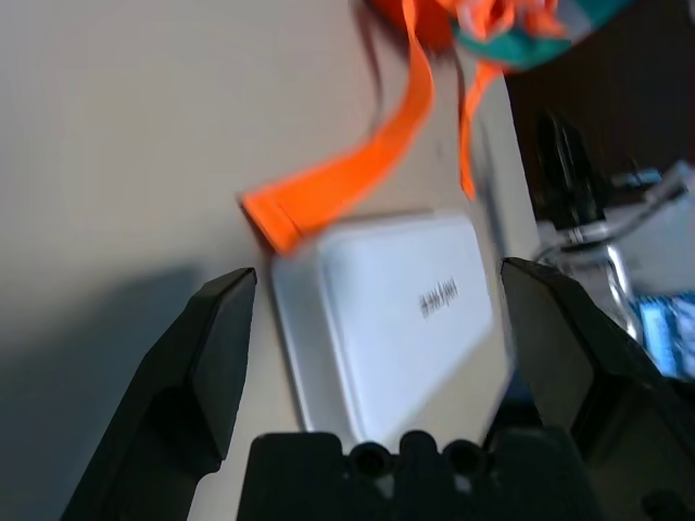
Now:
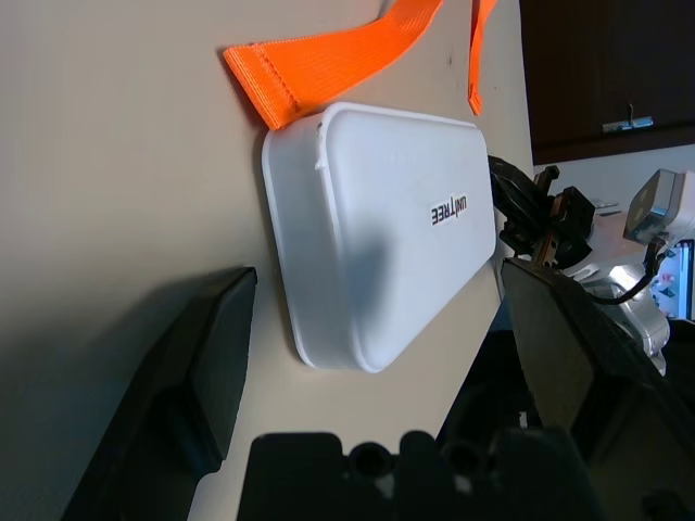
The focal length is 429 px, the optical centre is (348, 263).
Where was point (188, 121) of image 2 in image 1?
[217, 258]
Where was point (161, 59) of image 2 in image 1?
[197, 218]
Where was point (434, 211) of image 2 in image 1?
[423, 298]
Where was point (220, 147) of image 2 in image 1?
hidden
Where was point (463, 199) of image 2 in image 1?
[452, 283]
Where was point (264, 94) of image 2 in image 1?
[273, 227]
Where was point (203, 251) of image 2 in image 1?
hidden
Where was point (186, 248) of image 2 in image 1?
hidden
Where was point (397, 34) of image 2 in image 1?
[384, 153]
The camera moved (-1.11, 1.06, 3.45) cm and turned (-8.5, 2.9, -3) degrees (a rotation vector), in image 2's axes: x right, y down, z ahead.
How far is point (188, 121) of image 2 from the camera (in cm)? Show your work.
Match in image 1: (217, 258)
Lens distortion: small
Corrected for the turn = (217, 258) rotated by (8.5, -2.9, 3) degrees = (193, 185)
Parallax in y = 185 - 121 = 64 px
Pixels from centre = 185 - 263 = -78 px
Depth = (focal length * move down - pixels from centre * move ahead) / parallax = (429 * 1.06 - (-78) * 3.45) / 64 = (454.74 - (-269.1)) / 64 = 723.84 / 64 = 11.3 cm
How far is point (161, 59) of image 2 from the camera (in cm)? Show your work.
Match in image 1: (197, 218)
Lens distortion: small
Corrected for the turn = (197, 218) rotated by (8.5, -2.9, 3) degrees = (172, 142)
Parallax in y = 142 - 59 = 83 px
Pixels from centre = 142 - 263 = -121 px
Depth = (focal length * move down - pixels from centre * move ahead) / parallax = (429 * 1.06 - (-121) * 3.45) / 83 = (454.74 - (-417.45)) / 83 = 872.19 / 83 = 10.5 cm
